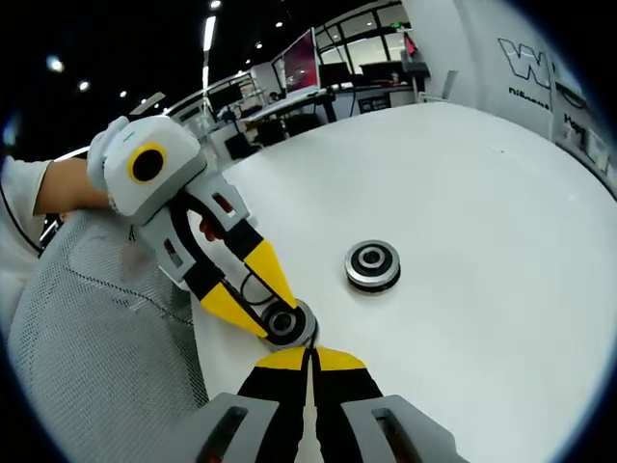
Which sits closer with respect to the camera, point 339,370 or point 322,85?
point 339,370

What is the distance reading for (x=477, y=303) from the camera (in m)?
0.11

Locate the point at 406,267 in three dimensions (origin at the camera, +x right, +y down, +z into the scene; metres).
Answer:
(0.078, 0.018, 0.154)

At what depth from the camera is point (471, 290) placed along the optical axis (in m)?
0.12

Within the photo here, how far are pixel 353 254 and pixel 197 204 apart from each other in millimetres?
127

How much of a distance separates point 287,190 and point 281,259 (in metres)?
0.14

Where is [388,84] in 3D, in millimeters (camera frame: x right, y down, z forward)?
(851, -1760, 1586)

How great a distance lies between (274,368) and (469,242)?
187mm

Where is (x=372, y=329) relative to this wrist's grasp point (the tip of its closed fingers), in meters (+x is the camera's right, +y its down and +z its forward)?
(0.038, -0.004, 0.002)

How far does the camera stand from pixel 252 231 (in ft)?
0.44

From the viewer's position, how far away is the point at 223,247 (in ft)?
0.80

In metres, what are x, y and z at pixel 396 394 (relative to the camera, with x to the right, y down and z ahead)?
(0.052, 0.090, 0.092)

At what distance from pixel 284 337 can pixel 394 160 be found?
29.7 centimetres

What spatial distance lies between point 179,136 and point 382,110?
2.423ft

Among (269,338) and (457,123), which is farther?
(457,123)

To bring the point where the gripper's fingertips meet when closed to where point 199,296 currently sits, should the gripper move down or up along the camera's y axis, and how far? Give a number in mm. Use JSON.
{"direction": "up", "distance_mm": 28}

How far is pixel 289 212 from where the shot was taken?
0.25 metres

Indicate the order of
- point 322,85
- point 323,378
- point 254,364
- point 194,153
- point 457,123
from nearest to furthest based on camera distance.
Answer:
point 323,378, point 194,153, point 254,364, point 457,123, point 322,85

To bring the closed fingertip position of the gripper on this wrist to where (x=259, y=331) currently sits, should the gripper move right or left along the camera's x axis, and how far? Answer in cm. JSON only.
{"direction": "left", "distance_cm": 3.7}

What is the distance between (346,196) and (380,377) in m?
0.20

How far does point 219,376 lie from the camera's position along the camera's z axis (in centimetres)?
12.7

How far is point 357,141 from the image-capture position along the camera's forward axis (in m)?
0.39

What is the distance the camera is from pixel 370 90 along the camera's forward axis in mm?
1507

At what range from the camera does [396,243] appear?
0.17m

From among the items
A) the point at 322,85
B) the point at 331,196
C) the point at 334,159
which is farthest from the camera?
the point at 322,85

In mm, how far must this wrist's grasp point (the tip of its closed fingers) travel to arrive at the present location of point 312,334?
4

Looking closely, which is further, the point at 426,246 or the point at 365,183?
the point at 365,183
